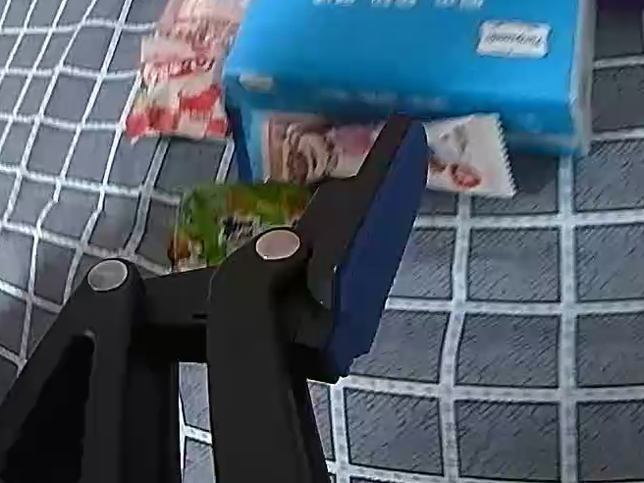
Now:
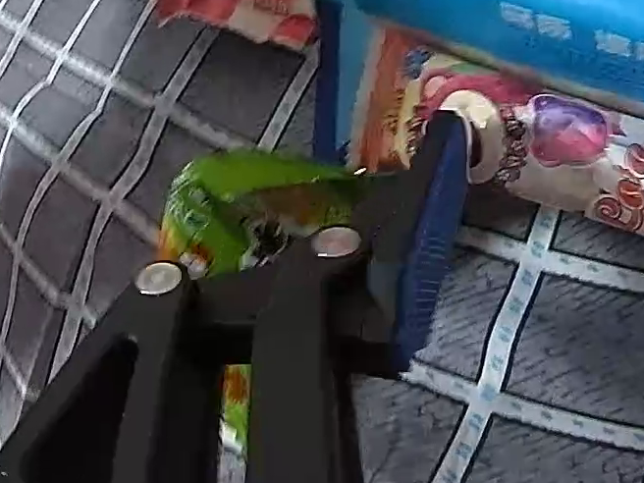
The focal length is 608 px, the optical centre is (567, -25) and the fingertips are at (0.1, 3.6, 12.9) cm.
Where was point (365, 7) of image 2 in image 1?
[256, 106]
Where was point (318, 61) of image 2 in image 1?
[233, 144]
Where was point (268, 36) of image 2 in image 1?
[203, 135]
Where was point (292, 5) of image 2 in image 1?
[212, 113]
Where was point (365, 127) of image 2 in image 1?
[270, 171]
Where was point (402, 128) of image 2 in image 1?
[284, 166]
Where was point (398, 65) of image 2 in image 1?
[275, 135]
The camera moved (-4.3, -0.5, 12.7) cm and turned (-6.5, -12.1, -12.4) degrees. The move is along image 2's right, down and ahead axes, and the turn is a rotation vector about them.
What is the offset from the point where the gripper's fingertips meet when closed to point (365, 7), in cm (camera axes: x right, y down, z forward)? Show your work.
Same point in image 1: (256, 106)
Lens distortion: too large to triangulate
Depth: about 14.6 cm
Right of the camera: about -5.0 cm
Down from the camera: about 0.8 cm
From the fingertips = (right, down, depth) - fingertips = (-5.0, 0.8, 14.6) - (0.1, 3.6, 12.9) = (-5.1, -2.8, 1.7) cm
Would the fingertips close on that exact spot? no
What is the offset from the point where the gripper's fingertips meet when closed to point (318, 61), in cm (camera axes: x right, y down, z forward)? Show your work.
Same point in image 1: (233, 144)
Lens distortion: too large to triangulate
Depth: about 17.6 cm
Right of the camera: about -7.7 cm
Down from the camera: about 2.7 cm
From the fingertips = (right, down, depth) - fingertips = (-7.7, 2.7, 17.6) - (0.1, 3.6, 12.9) = (-7.8, -0.9, 4.7) cm
Would the fingertips close on that exact spot? no
